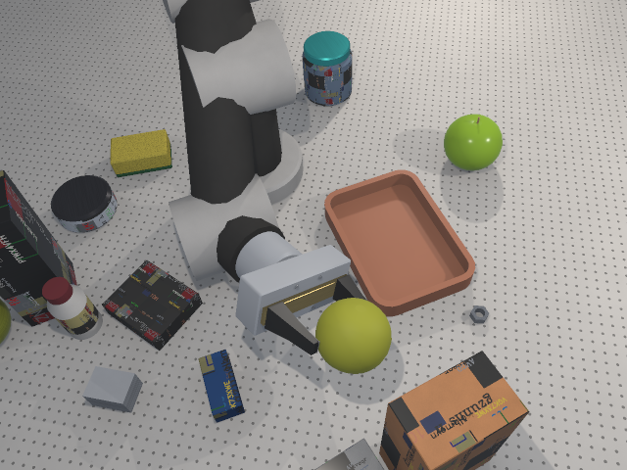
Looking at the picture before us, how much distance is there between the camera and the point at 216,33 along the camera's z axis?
2.113 feet

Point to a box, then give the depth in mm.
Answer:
(153, 305), 694 mm

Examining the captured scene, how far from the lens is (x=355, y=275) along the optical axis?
0.73 m

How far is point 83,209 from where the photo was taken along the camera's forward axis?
2.555ft

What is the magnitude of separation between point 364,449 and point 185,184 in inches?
18.96

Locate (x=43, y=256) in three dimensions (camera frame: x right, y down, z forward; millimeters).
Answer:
(-309, 24, 641)

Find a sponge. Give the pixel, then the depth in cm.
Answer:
(140, 153), 83.9 cm

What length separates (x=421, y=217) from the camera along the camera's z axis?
30.74 inches

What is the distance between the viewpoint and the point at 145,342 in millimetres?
694

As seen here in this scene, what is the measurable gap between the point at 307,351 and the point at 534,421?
0.887 feet

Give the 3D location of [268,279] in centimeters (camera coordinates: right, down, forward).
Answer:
(-4.7, 4.7, 59.0)

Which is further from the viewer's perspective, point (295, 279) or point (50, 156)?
point (50, 156)

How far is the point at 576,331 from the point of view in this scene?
67.4 centimetres

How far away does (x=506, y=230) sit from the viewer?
0.77 metres

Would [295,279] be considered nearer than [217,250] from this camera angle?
Yes

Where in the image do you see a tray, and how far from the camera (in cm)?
(398,242), 75.9 cm

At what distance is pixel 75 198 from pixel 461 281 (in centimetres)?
54.1

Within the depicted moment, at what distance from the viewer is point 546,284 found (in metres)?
0.71

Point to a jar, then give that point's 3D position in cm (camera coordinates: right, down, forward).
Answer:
(327, 68), at (2.2, -25.8, 86.3)

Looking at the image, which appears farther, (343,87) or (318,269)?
(343,87)

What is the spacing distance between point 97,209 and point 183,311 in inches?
8.33
